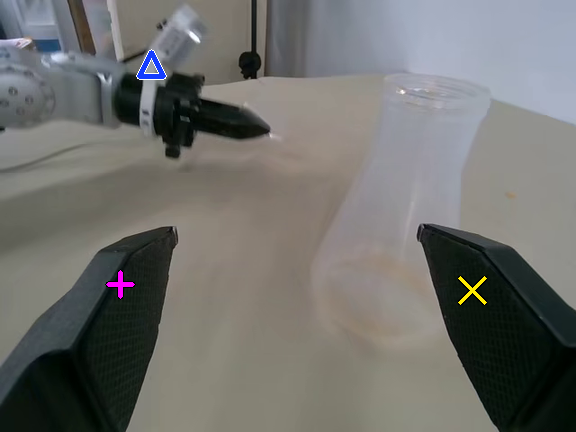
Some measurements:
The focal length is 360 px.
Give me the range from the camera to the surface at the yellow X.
That's 7.6 cm.
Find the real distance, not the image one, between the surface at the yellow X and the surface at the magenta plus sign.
approx 7.2 cm
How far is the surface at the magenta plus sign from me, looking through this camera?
Roughly 6.6 cm.
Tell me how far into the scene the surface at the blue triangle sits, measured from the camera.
I'd say 29.1 cm.
